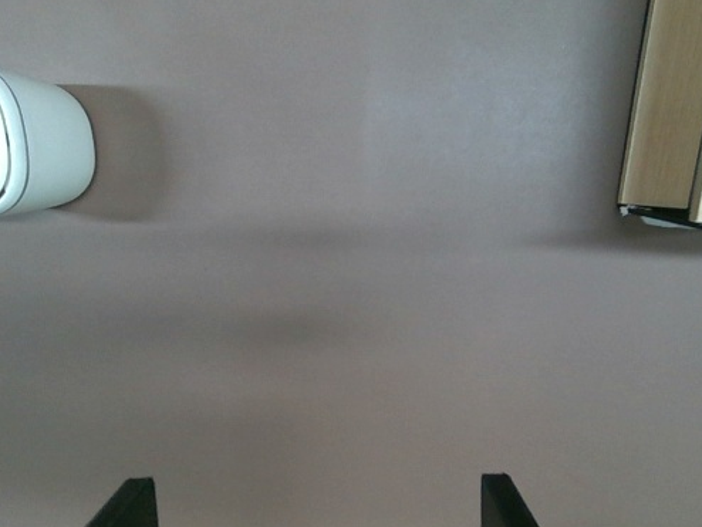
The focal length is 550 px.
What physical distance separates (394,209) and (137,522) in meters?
0.460

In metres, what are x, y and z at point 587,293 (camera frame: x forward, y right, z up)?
(0.556, 0.243, -0.031)

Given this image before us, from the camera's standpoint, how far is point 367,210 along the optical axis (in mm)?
565

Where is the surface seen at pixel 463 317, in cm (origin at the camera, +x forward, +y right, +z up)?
(57.4, 11.9, -5.7)

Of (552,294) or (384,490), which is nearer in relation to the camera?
(552,294)

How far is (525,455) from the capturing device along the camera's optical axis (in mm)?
594

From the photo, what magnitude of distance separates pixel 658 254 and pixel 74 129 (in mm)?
591

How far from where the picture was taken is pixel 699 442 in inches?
22.51

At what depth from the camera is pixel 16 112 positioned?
45.6 cm

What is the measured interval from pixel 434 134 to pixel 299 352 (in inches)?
10.67

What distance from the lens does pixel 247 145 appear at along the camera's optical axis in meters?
0.565

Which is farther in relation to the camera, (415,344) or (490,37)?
(415,344)

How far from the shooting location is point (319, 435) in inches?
24.18

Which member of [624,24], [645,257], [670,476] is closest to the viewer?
[624,24]

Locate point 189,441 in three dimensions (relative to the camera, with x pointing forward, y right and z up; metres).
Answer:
(0.631, -0.188, -0.207)

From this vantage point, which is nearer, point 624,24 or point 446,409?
point 624,24

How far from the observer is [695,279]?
54.3 cm

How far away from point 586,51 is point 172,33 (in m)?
0.403

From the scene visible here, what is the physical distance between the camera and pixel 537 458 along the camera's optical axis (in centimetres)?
59.3

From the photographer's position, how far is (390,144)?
0.551 metres

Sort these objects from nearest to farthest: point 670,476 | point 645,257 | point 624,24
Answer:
point 624,24
point 645,257
point 670,476

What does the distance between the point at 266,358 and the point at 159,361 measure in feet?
0.405

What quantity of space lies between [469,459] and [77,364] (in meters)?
0.460
